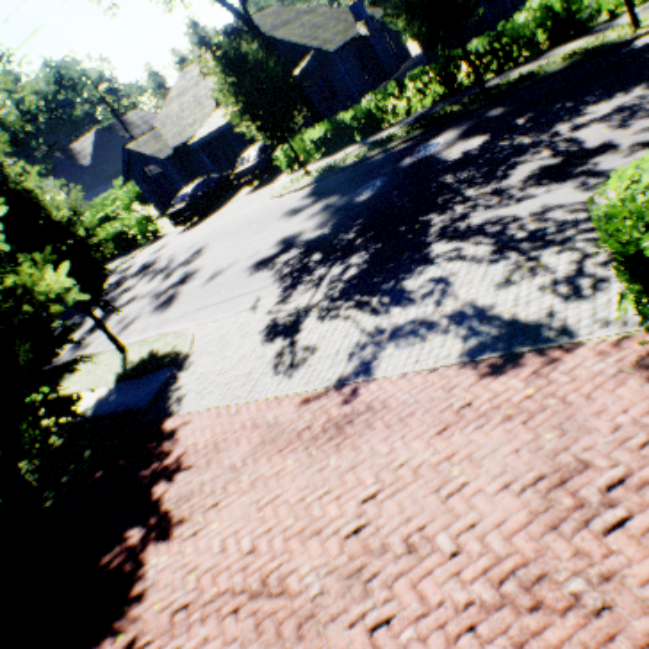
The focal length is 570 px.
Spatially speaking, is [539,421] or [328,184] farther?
[328,184]

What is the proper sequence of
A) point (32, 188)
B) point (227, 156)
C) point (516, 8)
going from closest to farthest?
point (32, 188), point (516, 8), point (227, 156)

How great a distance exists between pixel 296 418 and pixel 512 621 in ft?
16.0

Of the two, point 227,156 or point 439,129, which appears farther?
point 227,156

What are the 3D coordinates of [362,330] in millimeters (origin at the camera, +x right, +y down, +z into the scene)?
(672, 61, 9746)

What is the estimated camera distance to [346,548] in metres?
5.81

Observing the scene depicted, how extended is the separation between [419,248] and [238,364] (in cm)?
428

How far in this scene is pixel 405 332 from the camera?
8.91 m

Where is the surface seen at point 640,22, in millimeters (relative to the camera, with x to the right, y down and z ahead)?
(8999, -8595, 14670)

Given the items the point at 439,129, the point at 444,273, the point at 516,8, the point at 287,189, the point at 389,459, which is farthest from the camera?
the point at 516,8

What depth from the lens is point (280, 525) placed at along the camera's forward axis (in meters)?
6.69

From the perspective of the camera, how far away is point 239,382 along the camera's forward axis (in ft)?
36.0

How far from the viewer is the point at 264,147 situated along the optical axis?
94.4ft

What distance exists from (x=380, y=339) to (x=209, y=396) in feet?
12.7

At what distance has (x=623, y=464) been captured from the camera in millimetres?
4812

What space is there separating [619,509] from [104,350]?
1648 cm

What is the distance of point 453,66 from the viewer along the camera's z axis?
20066 mm

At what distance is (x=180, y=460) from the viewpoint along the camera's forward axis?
9.55 m

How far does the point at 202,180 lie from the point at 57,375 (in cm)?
1967

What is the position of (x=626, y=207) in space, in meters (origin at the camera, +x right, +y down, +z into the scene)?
(2.85, -1.11, 5.08)

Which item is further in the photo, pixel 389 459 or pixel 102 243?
pixel 102 243

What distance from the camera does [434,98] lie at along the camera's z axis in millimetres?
21160

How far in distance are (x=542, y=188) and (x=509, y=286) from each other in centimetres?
317
